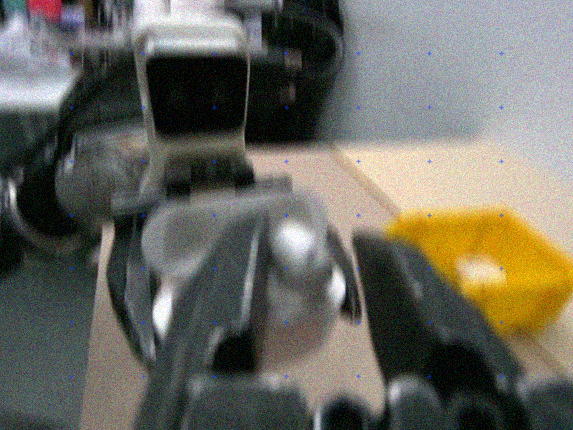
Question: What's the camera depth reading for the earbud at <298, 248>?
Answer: Around 9.6 cm.

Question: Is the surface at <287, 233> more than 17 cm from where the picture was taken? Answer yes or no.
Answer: No.

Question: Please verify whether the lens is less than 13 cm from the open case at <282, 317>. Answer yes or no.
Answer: Yes.

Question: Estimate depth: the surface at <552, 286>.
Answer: Around 32.2 cm.

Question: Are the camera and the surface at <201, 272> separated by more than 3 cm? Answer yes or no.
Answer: Yes.

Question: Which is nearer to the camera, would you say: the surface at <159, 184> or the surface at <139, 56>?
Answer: The surface at <139, 56>.

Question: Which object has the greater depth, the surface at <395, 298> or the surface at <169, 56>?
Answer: The surface at <169, 56>.

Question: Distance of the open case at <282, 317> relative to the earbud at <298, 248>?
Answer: Around 2.1 cm.

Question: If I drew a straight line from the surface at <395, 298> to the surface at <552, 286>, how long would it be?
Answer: Around 33.2 cm.

